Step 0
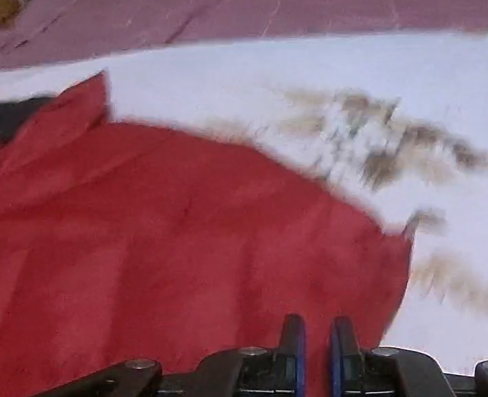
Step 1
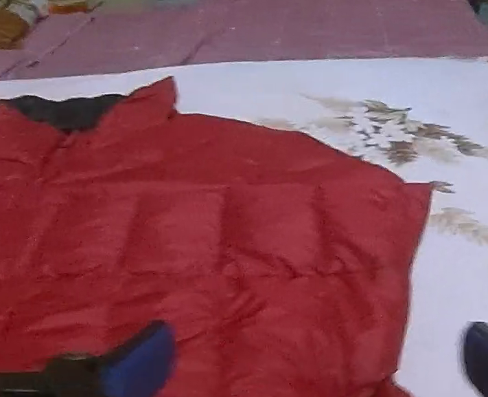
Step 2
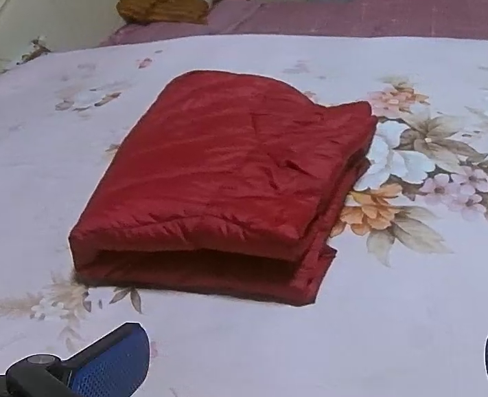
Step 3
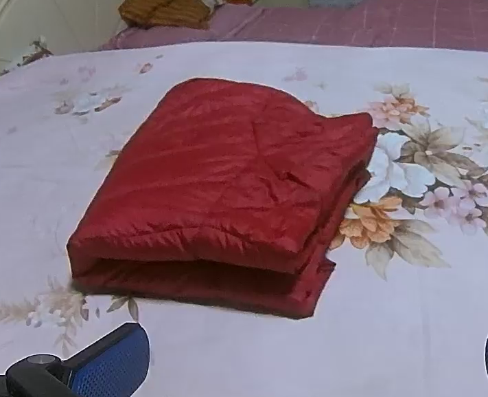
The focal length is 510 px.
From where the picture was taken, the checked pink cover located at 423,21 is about 1.813 m away.
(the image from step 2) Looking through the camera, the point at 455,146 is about 0.550 m away.
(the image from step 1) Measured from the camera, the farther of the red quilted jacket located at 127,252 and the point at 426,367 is the red quilted jacket located at 127,252.
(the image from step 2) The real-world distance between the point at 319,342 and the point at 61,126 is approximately 0.534 m.
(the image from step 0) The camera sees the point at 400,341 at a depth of 0.206 m.
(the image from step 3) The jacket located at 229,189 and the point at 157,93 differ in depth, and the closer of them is the jacket located at 229,189.
